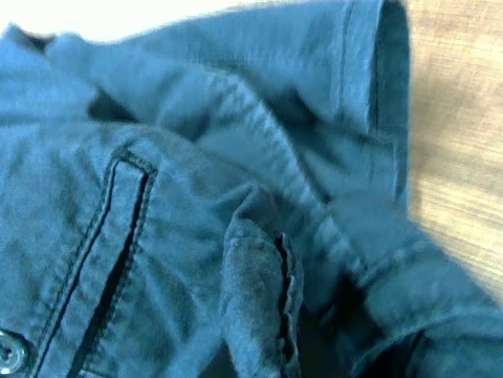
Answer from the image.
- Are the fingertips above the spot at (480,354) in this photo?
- Yes.
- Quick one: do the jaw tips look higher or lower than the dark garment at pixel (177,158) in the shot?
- The jaw tips are lower in the shot.
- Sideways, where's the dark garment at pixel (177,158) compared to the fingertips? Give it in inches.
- It's 1.3 inches to the left.
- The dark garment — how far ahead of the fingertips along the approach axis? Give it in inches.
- The dark garment: 1.4 inches.
